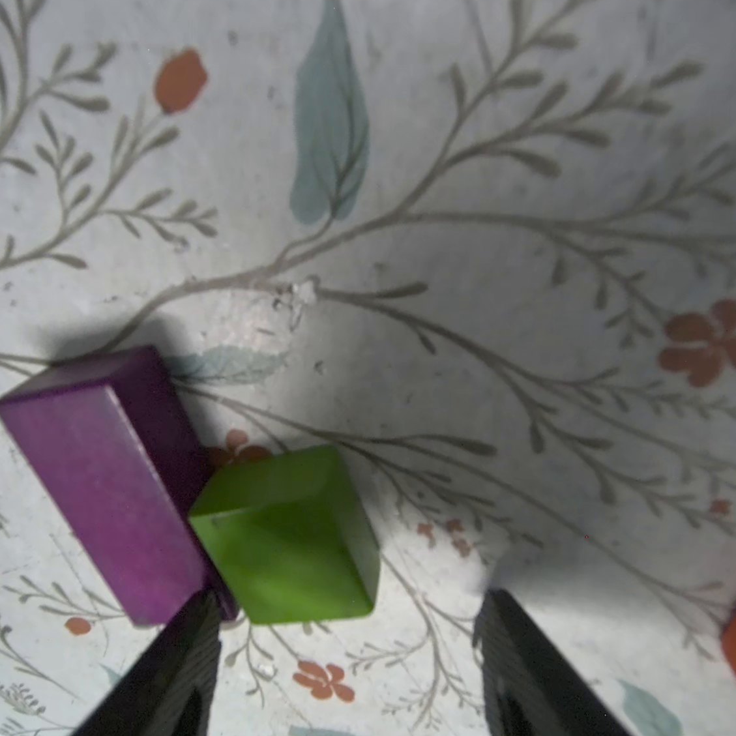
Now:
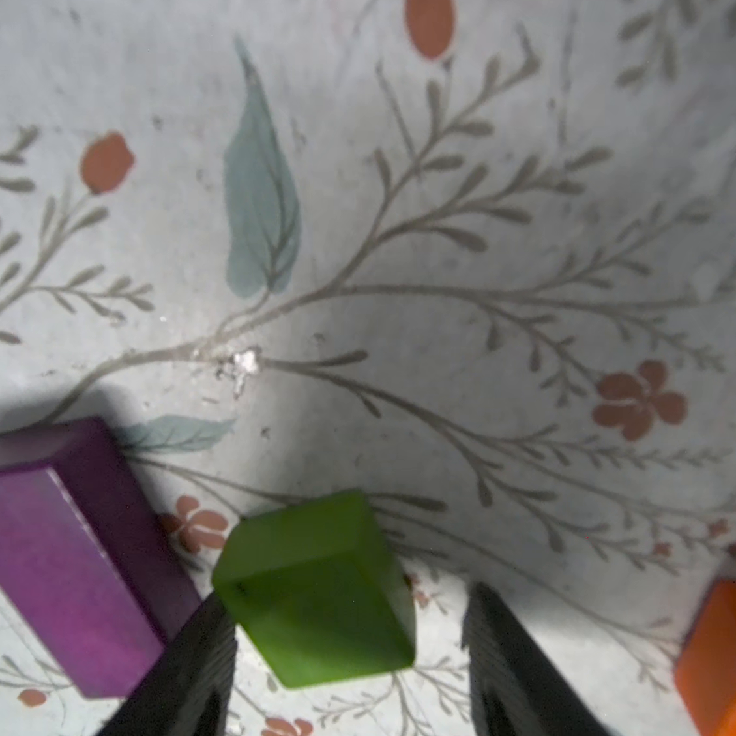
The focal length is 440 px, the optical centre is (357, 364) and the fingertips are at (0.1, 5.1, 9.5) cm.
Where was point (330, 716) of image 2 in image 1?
[362, 663]
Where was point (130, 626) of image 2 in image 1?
[179, 550]
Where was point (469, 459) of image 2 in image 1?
[523, 401]
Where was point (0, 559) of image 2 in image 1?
[58, 478]
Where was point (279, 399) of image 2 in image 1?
[334, 332]
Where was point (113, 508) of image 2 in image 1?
[166, 434]
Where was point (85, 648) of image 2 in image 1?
[135, 571]
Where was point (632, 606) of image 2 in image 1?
[683, 567]
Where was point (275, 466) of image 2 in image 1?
[325, 402]
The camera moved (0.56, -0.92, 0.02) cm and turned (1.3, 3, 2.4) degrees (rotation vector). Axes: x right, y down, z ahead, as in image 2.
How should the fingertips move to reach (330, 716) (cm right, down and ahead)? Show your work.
Same point in image 1: (362, 663)
Lens distortion: small, but non-square pixels can throw off triangulation
Estimated depth ≈ 11.8 cm
Right of the camera ≈ -0.7 cm
Down from the camera ≈ 8.8 cm
From the fingertips = (right, down, depth) − fingertips = (-0.7, 8.8, 11.8) − (0.1, 5.1, 9.5) = (-0.8, 3.7, 2.3) cm
Between the fingers? no
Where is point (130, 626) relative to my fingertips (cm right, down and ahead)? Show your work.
Same point in image 1: (179, 550)
Lens distortion: small, but non-square pixels can throw off triangulation
Estimated depth ≈ 8.7 cm
Right of the camera ≈ -4.5 cm
Down from the camera ≈ 4.8 cm
From the fingertips = (right, down, depth) − fingertips = (-4.5, 4.8, 8.7) − (0.1, 5.1, 9.5) = (-4.6, -0.3, -0.8) cm
Between the fingers? maybe
